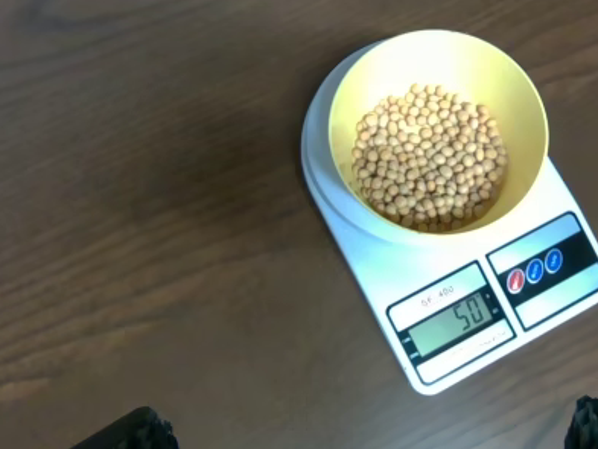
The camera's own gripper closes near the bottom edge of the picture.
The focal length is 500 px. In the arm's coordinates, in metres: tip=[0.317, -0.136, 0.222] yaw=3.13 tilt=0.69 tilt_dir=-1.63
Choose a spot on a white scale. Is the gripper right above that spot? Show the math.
White scale: at (464, 300)
Where the gripper would land: (354, 395)
Gap right in the picture ≈ 0.068 m
Gap up in the picture ≈ 0.059 m
Picture right, in the arm's axes = (cos(yaw), sin(yaw)) = (cos(3.13), sin(3.13)) = (-1.000, 0.012)
Picture up, in the arm's axes = (-sin(yaw), cos(yaw)) = (-0.012, -1.000)
Move = gap right × picture right + gap up × picture up = 0.068 × (-1.000, 0.012) + 0.059 × (-0.012, -1.000) = (-0.069, -0.058) m
Target = tip + move = (0.317, -0.136) + (-0.069, -0.058) = (0.248, -0.194) m
Length of the move = √((-0.069)² + (-0.058)²) = 0.090 m
Lined up (within 0.02 m)? 0.090 ≥ 0.02, so no
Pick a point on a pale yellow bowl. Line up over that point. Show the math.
Pale yellow bowl: at (440, 57)
Where the gripper would land: (354, 395)
Gap right in the picture ≈ 0.047 m
Gap up in the picture ≈ 0.195 m
Picture right, in the arm's axes = (cos(yaw), sin(yaw)) = (cos(3.13), sin(3.13)) = (-1.000, 0.012)
Picture up, in the arm's axes = (-sin(yaw), cos(yaw)) = (-0.012, -1.000)
Move = gap right × picture right + gap up × picture up = 0.047 × (-1.000, 0.012) + 0.195 × (-0.012, -1.000) = (-0.049, -0.194) m
Target = tip + move = (0.317, -0.136) + (-0.049, -0.194) = (0.268, -0.330) m
Length of the move = √((-0.049)² + (-0.194)²) = 0.200 m
Lined up already (within 0.02 m)? 0.200 ≥ 0.02, so no
